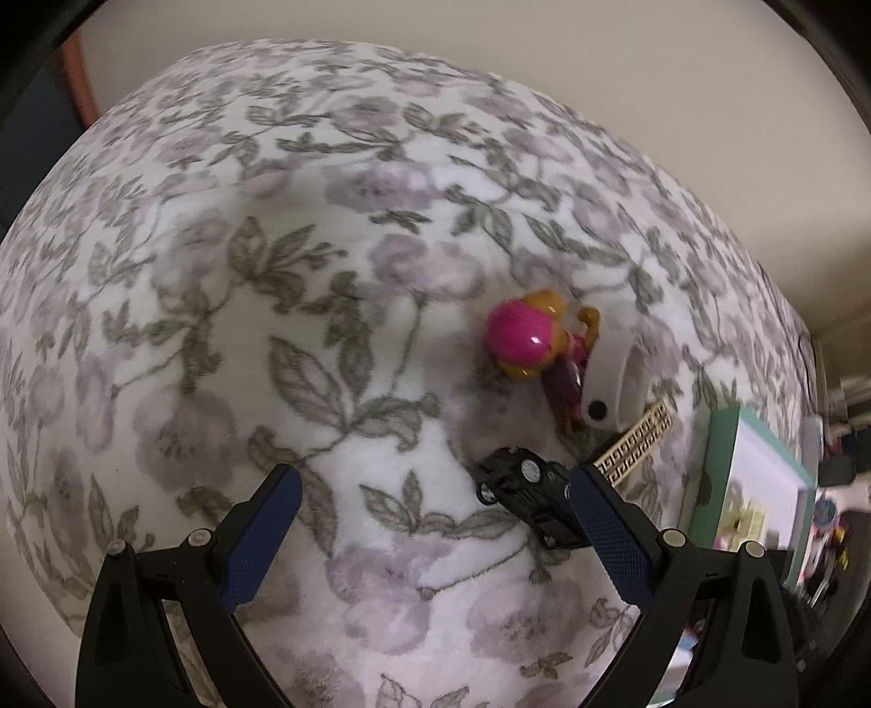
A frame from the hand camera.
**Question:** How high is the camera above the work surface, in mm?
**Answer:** about 159 millimetres

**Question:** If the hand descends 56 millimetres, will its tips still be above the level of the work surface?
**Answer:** no

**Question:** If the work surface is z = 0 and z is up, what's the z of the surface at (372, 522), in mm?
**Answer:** about 0 millimetres

